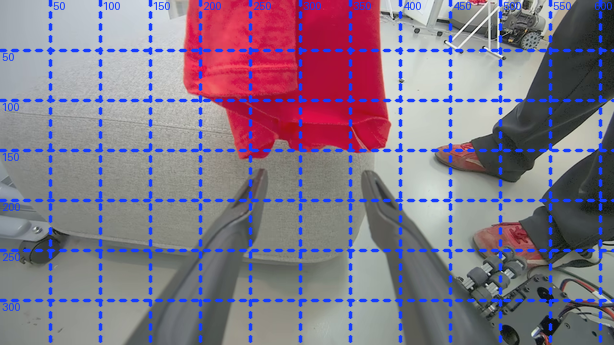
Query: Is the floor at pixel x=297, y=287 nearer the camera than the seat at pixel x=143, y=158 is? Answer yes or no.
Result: No
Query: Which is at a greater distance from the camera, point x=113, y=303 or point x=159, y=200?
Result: Point x=113, y=303
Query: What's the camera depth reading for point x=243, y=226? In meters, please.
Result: About 0.076 m
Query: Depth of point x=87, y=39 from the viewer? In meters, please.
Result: About 0.653 m
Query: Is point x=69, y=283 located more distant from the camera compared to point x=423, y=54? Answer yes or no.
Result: No
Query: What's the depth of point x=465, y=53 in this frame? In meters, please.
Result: About 1.948 m
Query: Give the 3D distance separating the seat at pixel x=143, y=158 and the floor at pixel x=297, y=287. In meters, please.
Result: About 0.346 m
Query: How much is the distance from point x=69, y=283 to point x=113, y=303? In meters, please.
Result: About 0.105 m
